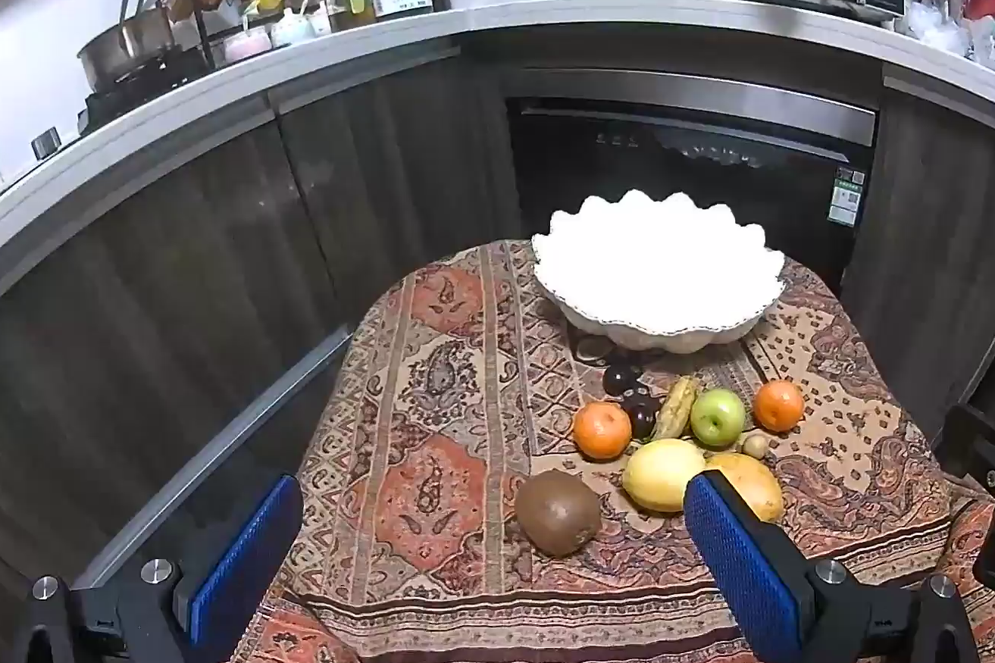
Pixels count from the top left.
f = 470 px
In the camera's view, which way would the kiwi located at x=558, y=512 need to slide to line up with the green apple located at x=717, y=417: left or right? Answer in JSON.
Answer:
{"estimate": "right"}
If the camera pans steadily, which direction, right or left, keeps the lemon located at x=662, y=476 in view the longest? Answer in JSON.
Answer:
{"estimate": "right"}
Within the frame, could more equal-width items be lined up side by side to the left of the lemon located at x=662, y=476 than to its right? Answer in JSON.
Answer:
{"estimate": "yes"}
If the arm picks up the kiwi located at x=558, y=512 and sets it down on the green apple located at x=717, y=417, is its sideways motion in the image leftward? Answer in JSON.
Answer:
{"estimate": "no"}
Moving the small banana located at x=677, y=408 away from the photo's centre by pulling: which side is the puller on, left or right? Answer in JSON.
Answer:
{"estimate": "right"}
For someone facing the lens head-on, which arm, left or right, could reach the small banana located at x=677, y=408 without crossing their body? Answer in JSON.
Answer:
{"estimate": "left"}
